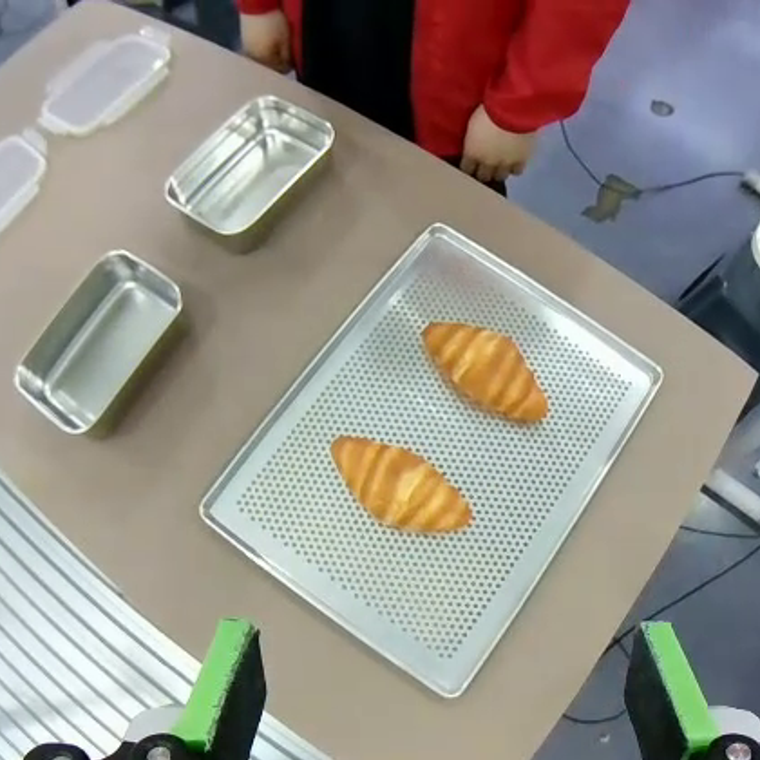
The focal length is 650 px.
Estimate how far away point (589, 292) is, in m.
0.710
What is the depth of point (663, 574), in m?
1.547
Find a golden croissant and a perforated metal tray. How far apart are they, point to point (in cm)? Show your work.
Golden croissant: at (397, 484), depth: about 58.7 cm
Perforated metal tray: at (433, 601), depth: about 61.0 cm
Difference in the image plane: about 11.8 cm
Depth difference = 61.0 - 58.7 = 2.3 cm
Total distance = sqrt(difference in the image plane^2 + depth difference^2) = sqrt(11.8^2 + 2.3^2) = 12.0 cm
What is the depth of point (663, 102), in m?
1.946
